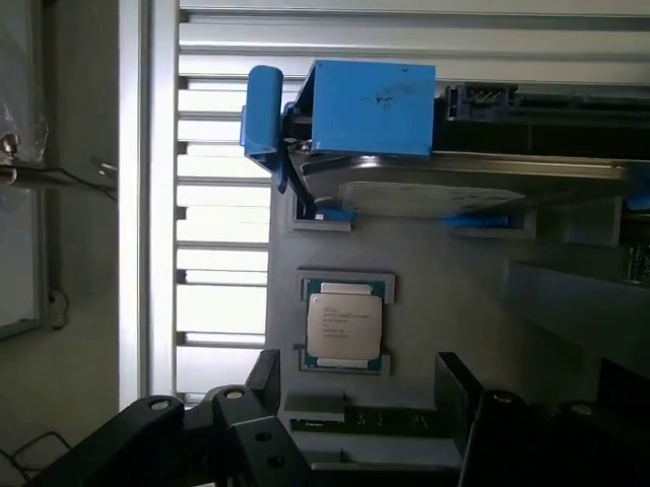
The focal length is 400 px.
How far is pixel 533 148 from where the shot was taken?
0.294 ft

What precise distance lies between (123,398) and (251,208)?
146mm

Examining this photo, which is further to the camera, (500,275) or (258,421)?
(500,275)

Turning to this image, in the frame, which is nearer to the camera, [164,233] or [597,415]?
[597,415]

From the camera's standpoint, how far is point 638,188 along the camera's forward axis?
0.107 metres

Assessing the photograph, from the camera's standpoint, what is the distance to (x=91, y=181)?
105.2cm

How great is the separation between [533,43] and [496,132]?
198mm

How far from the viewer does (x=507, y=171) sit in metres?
0.094

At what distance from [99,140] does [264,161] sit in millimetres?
1139

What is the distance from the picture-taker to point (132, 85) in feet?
0.799

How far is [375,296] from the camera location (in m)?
0.230

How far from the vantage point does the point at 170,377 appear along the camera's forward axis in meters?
0.254

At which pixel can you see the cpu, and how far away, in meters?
[345, 323], 0.229 meters

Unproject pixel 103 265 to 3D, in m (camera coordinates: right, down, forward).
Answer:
(-0.601, 0.046, 1.079)

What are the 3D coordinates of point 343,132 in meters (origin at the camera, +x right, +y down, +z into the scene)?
(0.004, -0.024, 0.084)

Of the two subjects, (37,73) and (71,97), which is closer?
(37,73)

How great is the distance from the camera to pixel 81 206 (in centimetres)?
107.5

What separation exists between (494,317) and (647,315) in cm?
11.2
